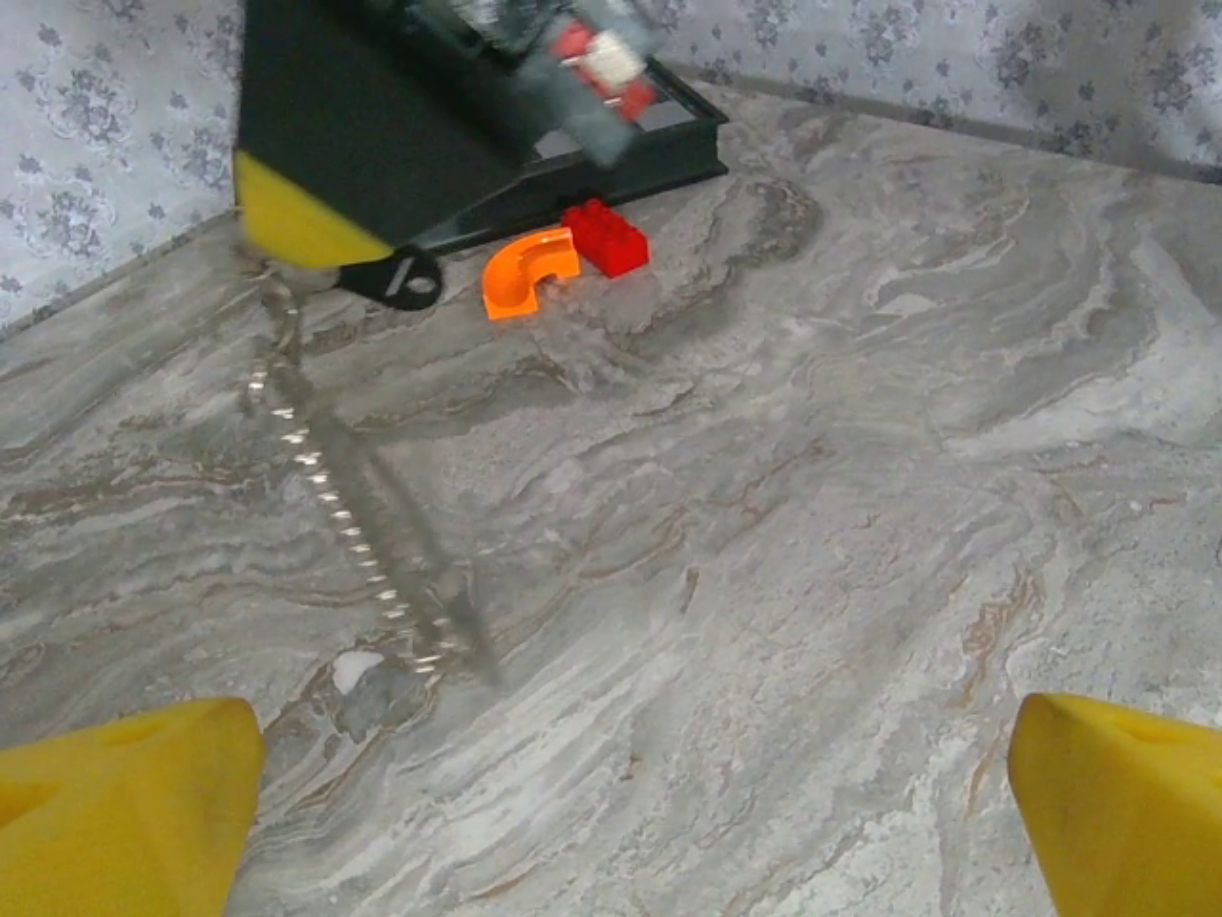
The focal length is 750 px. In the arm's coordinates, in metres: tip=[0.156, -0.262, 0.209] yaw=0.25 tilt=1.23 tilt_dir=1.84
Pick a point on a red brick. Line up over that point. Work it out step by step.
Red brick: at (608, 234)
Going straight down, the gripper lands: below the picture
Error right in the picture ~ -0.025 m
Error up in the picture ~ 0.415 m
Picture right, in the arm's axes = (cos(yaw), sin(yaw)) = (cos(0.25), sin(0.25)) = (0.969, 0.247)
Picture up, in the arm's axes = (-sin(yaw), cos(yaw)) = (-0.247, 0.969)
Move = error right * picture right + error up * picture up = -0.025 * (0.969, 0.247) + 0.415 * (-0.247, 0.969) = (-0.127, 0.396) m
Target = tip + move = (0.156, -0.262) + (-0.127, 0.396) = (0.029, 0.134) m
Length of the move = sqrt((-0.127)**2 + 0.396**2) = 0.416 m
Lined up already (within 0.02 m)? 0.416 >= 0.02, so no
